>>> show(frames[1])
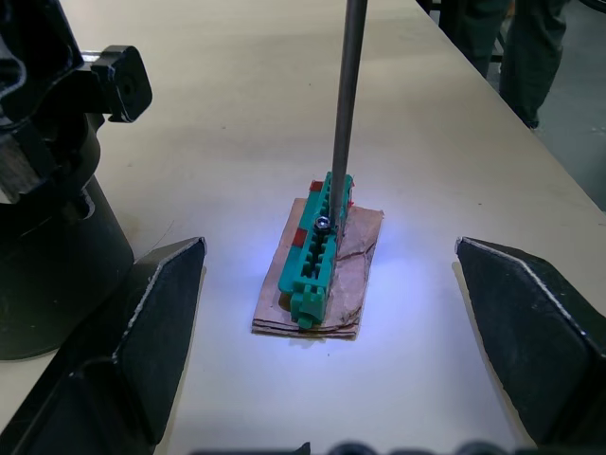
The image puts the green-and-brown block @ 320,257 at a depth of 3.7 inches.
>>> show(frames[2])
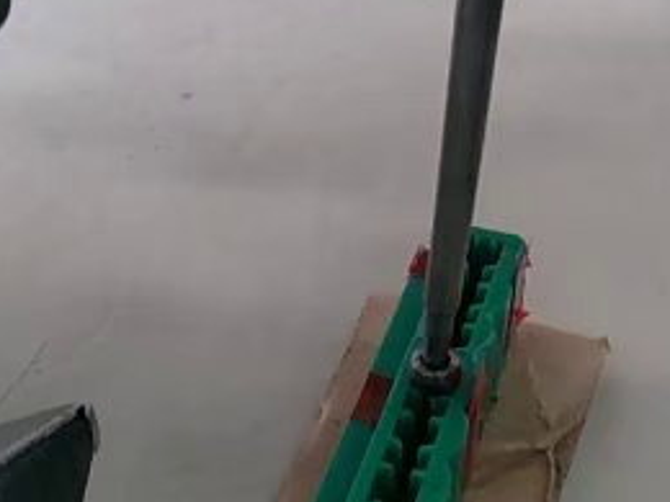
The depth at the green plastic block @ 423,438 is 3.8 inches.
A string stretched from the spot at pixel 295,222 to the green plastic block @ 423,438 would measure 2.0 inches.
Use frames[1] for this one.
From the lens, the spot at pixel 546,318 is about 2.6 inches away.
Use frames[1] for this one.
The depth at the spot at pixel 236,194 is 5.1 inches.
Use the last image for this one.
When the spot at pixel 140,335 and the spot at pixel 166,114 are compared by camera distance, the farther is the spot at pixel 166,114.
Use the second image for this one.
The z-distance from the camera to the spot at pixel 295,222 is 5.6 inches.
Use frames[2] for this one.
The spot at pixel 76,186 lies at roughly 5.9 inches from the camera.
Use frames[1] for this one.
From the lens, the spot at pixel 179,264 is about 3.3 inches away.
